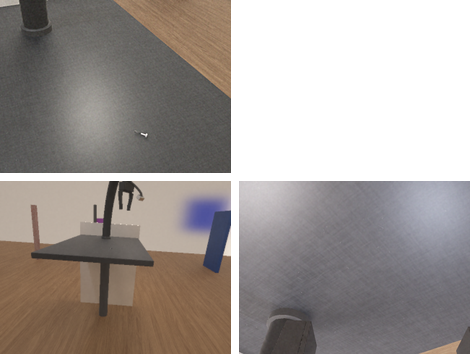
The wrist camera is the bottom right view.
> Is the separation between the surface at (x=404, y=307) and the camera under 30 cm? Answer yes or no.
no
> Report the depth value at the surface at (x=440, y=215). Reply in plain English.
The distance from the camera to the surface at (x=440, y=215) is 33.2 cm.
> Could you estimate how far the surface at (x=411, y=223) is from the camera? Reply in plain English.
In camera coordinates, the surface at (x=411, y=223) has a depth of 34.4 cm.
> How far from the surface at (x=411, y=223) is the surface at (x=337, y=246)? Reply in plain English.
The estimated distance from the surface at (x=411, y=223) to the surface at (x=337, y=246) is 12.2 cm.
> depth from camera for the surface at (x=268, y=273)
Reply in plain English.
Seen from the camera, the surface at (x=268, y=273) lies at a depth of 43.4 cm.
